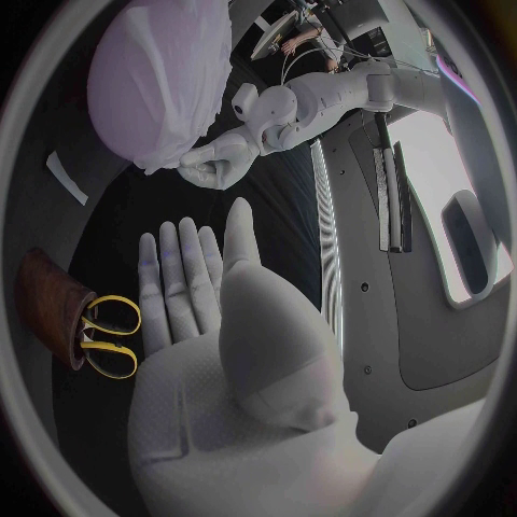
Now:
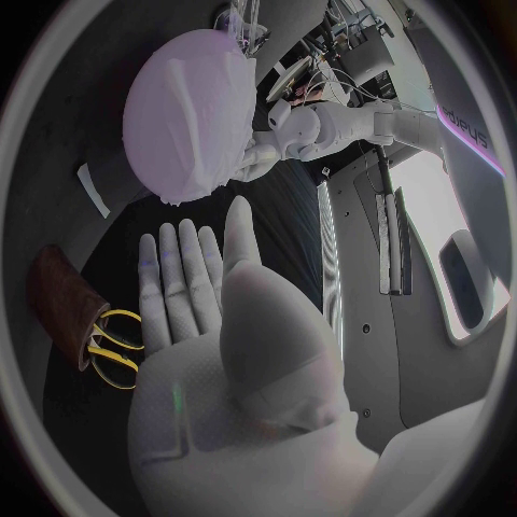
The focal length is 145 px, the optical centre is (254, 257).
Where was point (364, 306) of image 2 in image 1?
[362, 265]
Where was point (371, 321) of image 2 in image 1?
[369, 279]
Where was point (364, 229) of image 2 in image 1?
[360, 188]
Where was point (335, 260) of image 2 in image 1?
[332, 220]
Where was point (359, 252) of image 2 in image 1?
[356, 211]
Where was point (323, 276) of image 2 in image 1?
[320, 238]
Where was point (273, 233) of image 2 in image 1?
[266, 195]
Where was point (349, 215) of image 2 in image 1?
[345, 174]
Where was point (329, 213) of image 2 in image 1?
[323, 172]
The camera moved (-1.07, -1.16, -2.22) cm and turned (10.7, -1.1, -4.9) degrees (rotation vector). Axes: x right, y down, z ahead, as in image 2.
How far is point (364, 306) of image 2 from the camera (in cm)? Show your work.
Match in image 1: (362, 265)
Lens distortion: too large to triangulate
Estimated depth ≈ 110.6 cm
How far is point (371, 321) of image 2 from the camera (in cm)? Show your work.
Match in image 1: (369, 279)
Lens distortion: too large to triangulate
Estimated depth ≈ 99.2 cm
